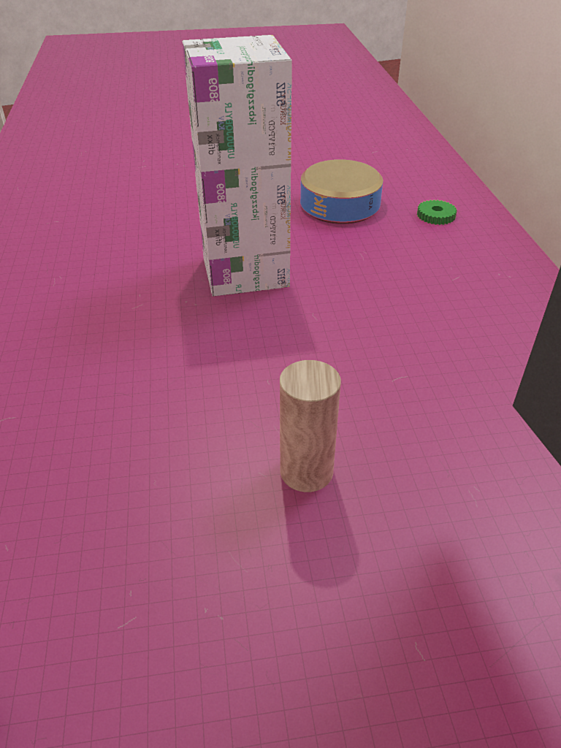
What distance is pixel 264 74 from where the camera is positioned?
0.44 meters

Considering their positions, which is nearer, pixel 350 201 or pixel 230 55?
pixel 230 55

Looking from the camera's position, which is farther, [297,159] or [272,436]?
[297,159]

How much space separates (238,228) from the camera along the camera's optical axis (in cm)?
51.0

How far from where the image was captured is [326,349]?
1.627ft

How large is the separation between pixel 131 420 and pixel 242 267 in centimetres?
17.2

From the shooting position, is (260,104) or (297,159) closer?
(260,104)

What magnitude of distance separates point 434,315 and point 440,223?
157 millimetres

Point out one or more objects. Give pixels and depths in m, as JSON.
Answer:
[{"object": "gear", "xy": [437, 212], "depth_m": 0.646}, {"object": "cylinder", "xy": [308, 424], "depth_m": 0.351}]

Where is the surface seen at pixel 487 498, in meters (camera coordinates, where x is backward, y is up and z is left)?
(-0.389, -0.077, -0.128)

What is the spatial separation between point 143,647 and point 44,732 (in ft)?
0.18

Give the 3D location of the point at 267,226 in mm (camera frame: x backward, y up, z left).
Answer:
(-515, 120, 10)

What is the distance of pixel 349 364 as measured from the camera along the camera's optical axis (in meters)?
0.48

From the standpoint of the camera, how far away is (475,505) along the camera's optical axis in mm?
385

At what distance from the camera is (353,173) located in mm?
652

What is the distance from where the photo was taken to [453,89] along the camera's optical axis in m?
1.07

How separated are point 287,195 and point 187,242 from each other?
15.3 centimetres

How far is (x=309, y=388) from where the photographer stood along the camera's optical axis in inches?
13.62
